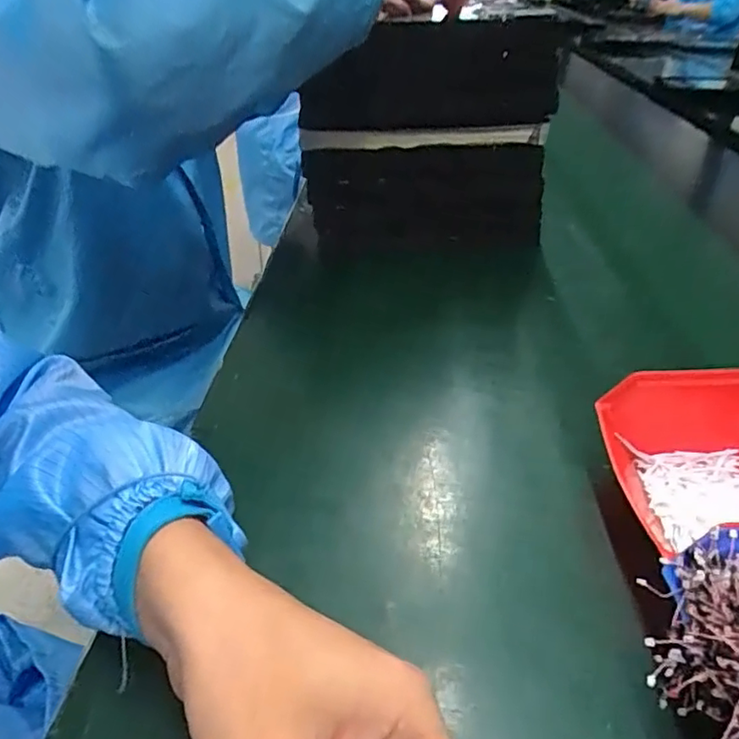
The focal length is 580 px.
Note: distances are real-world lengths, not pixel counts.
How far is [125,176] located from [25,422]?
0.163 metres

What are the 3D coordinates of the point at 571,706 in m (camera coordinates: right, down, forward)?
(0.089, 0.148, 0.255)

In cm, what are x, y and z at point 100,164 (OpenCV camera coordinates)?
(-16.8, -12.8, 36.3)

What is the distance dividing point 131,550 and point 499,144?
0.488m

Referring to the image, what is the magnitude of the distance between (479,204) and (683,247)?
2.298 ft

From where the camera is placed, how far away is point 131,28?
11.97 inches

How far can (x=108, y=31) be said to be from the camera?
30.5cm

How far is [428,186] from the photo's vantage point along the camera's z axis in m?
0.597

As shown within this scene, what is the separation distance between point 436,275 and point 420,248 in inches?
1.35

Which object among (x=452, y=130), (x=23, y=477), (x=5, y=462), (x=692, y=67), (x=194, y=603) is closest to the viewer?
(x=194, y=603)

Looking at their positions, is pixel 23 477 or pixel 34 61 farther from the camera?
pixel 34 61

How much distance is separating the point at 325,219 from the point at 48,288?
284mm

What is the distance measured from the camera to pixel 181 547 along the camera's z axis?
227 mm

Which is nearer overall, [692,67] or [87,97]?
[87,97]

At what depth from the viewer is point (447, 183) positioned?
1.956 ft

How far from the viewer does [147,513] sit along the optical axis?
248 mm

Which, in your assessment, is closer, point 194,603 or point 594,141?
point 194,603

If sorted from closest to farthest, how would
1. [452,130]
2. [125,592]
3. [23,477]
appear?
[125,592]
[23,477]
[452,130]

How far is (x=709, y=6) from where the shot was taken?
1.947 m

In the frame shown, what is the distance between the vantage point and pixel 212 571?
0.714ft

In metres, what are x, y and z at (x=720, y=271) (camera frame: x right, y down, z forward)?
(0.673, -0.188, 1.115)

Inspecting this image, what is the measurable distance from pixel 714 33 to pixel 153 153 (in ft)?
7.558

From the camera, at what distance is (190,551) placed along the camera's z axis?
0.226 m
